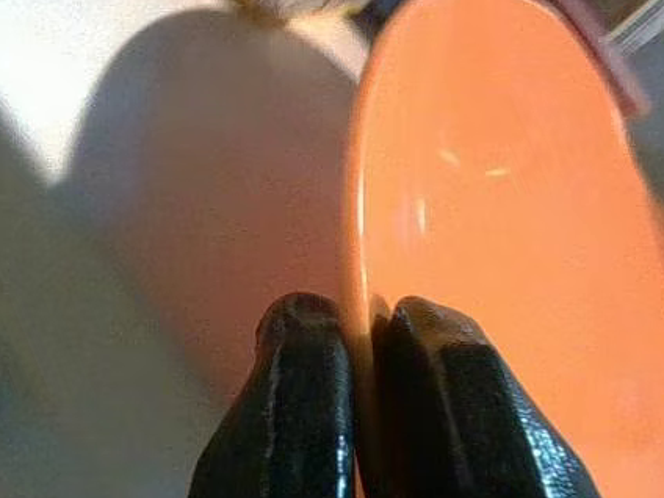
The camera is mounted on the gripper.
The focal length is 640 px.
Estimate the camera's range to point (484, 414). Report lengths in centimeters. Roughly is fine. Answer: Around 7 centimeters
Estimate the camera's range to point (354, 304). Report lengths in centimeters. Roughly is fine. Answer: Around 9 centimeters
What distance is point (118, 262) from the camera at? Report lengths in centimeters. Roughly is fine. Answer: Around 10 centimeters
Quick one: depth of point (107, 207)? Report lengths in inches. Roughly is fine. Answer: Around 4 inches
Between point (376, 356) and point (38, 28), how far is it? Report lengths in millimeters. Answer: Around 89 millimeters
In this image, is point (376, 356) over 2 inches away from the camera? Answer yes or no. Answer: Yes
